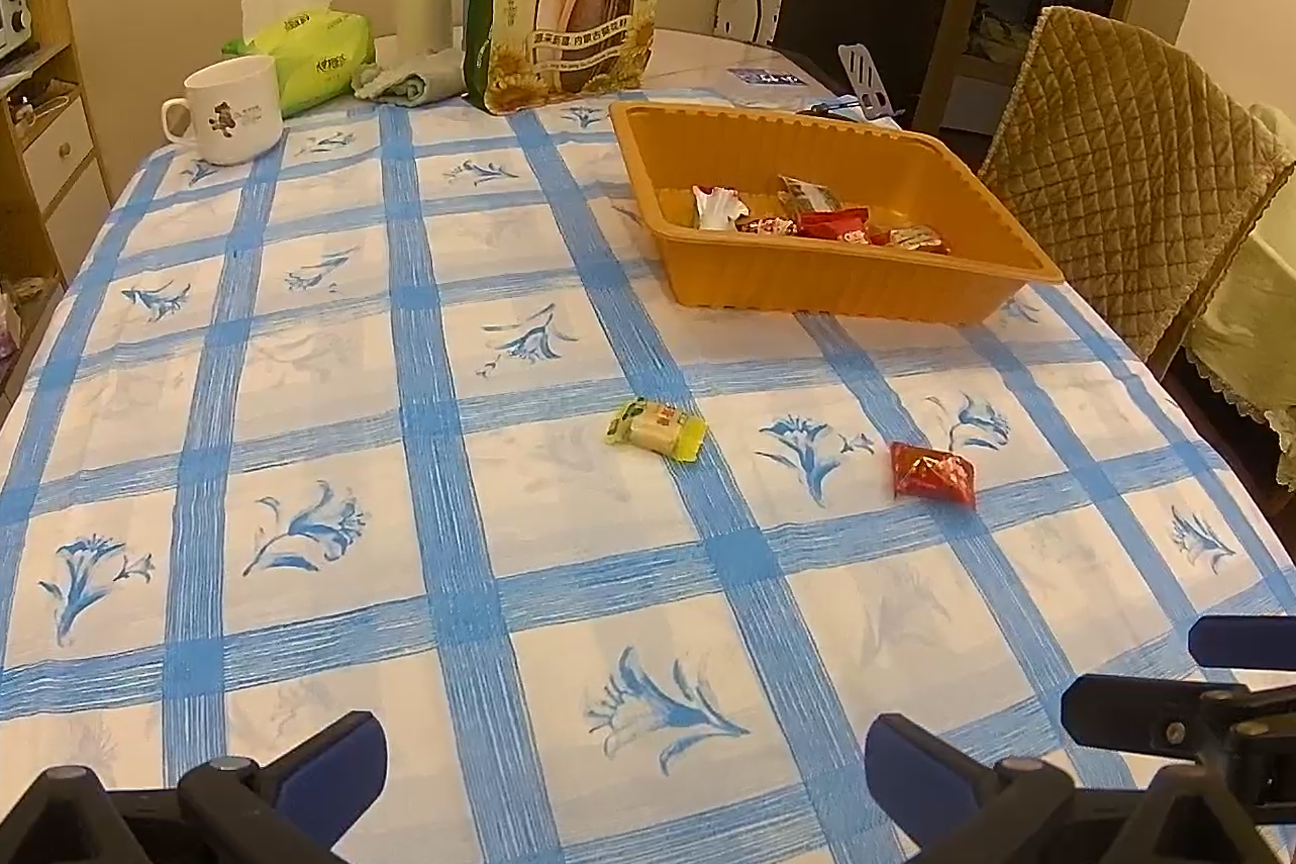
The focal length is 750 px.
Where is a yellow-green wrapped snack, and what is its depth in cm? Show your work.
Position in the image: (658, 428)
Opposite edges: (613, 416), (703, 443)
Apparent size = sqrt((703 - 613)**2 + (443 - 416)**2) = 94 px
Real size ~ 4.6 cm
Depth = focal length * real size / apparent size = 750 * 4.6 / 94 = 36.7 cm
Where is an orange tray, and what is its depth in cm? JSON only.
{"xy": [850, 286], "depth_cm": 42.4}
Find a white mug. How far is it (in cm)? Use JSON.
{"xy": [228, 113], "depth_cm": 49.7}
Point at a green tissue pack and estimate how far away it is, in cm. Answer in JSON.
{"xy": [312, 44], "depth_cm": 58.2}
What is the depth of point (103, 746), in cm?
24.1
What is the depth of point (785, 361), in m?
0.41
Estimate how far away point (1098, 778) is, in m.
0.27
